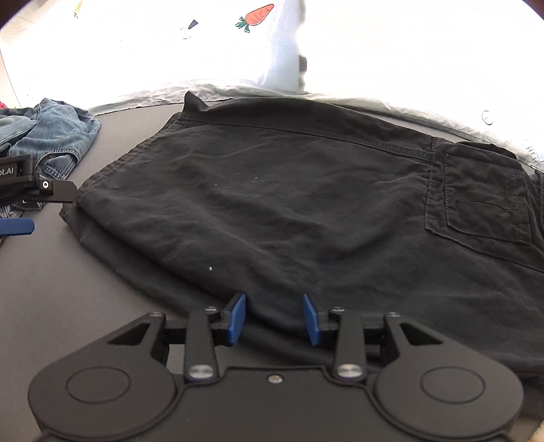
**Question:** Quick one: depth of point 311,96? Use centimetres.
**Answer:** 38.0

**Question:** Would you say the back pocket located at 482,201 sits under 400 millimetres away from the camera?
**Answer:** Yes.

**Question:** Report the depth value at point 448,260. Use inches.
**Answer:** 6.9

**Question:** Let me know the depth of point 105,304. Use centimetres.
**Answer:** 17.2

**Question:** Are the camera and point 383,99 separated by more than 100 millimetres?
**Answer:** Yes.

